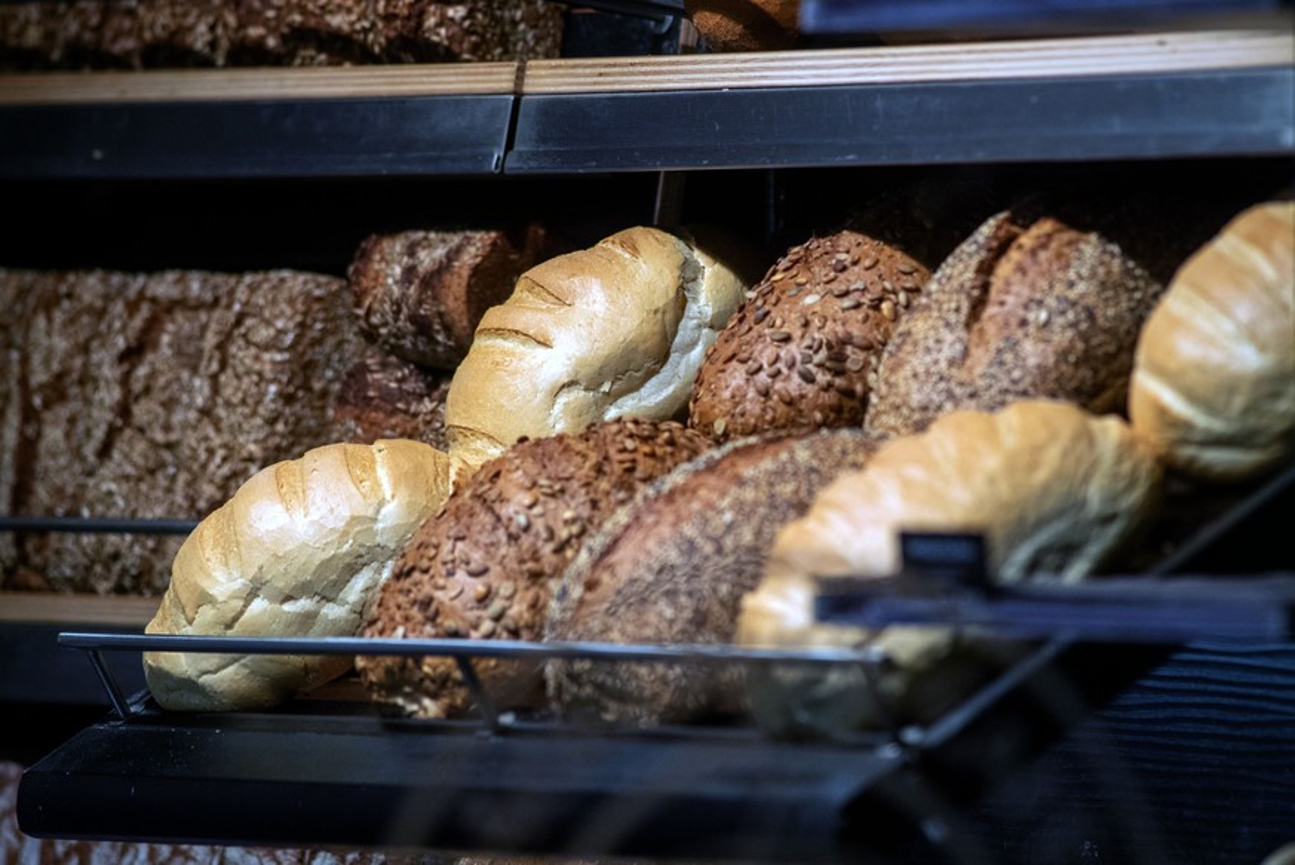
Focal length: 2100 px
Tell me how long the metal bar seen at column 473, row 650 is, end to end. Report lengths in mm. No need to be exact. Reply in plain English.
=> The estimate for the length of the metal bar seen at column 473, row 650 is 396 millimetres.
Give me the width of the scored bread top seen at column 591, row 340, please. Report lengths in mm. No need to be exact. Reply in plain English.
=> From the image, the width of the scored bread top seen at column 591, row 340 is estimated at 105 millimetres.
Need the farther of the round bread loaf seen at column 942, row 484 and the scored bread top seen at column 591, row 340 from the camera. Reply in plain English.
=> Seen from the camera, of the round bread loaf seen at column 942, row 484 and the scored bread top seen at column 591, row 340 the further one is the scored bread top.
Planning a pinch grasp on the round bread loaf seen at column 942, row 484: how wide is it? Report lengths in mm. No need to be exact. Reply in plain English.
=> The breadth of the round bread loaf seen at column 942, row 484 is about 106 millimetres.
